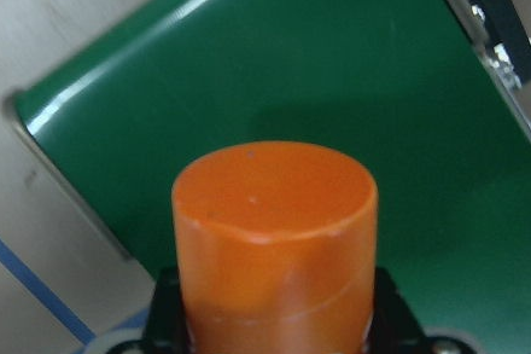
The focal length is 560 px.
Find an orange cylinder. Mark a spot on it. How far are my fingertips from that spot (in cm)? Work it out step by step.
Where the fingertips would meet: at (271, 298), depth ~ 16.0 cm
Orange cylinder: at (276, 216), depth ~ 12.0 cm
Ahead = object depth - fingertip depth = 12.0 - 16.0 = -4.0 cm
Right of the fingertips ~ -0.2 cm
Down from the fingertips ~ -3.2 cm
Distance = sqrt(ahead**2 + right**2 + down**2) = sqrt((-4.0)**2 + (-0.2)**2 + (-3.2)**2) = 5.1 cm
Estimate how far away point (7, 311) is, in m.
0.319
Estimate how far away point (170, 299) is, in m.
0.137
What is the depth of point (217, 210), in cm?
12.3
